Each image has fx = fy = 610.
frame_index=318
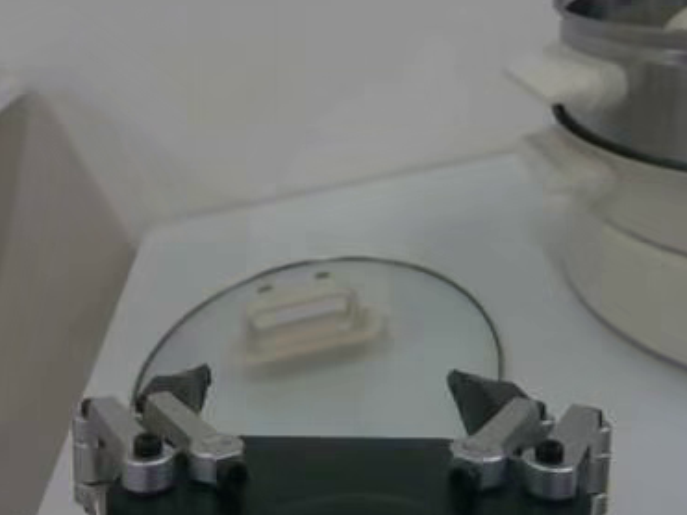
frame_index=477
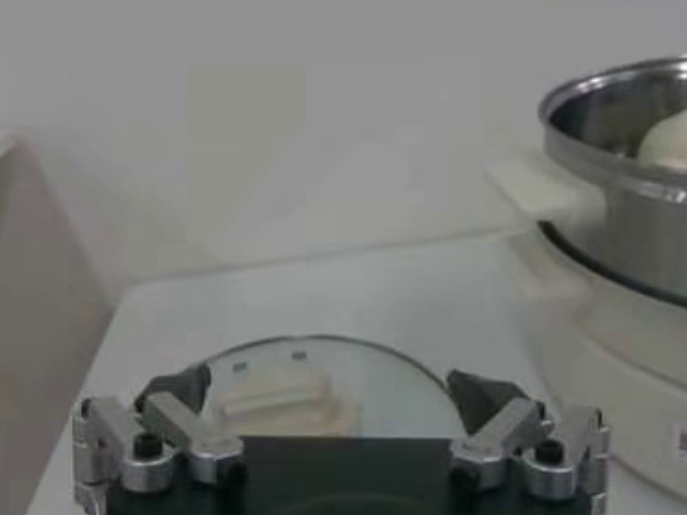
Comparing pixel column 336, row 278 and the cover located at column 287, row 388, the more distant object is pixel column 336, row 278.
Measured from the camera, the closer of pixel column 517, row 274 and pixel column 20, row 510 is pixel column 517, row 274.
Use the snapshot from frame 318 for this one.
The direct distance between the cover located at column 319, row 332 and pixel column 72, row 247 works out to 43 cm.
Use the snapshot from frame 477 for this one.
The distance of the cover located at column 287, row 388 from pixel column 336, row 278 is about 24 cm.
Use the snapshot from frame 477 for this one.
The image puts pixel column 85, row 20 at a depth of 59 cm.
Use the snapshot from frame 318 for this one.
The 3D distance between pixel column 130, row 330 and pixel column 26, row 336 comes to 34 cm.
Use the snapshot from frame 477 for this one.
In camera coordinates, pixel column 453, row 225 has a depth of 73 cm.
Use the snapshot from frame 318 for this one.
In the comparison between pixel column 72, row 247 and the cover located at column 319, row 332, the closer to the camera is the cover located at column 319, row 332.
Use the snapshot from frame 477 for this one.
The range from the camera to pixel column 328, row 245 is 73 cm.
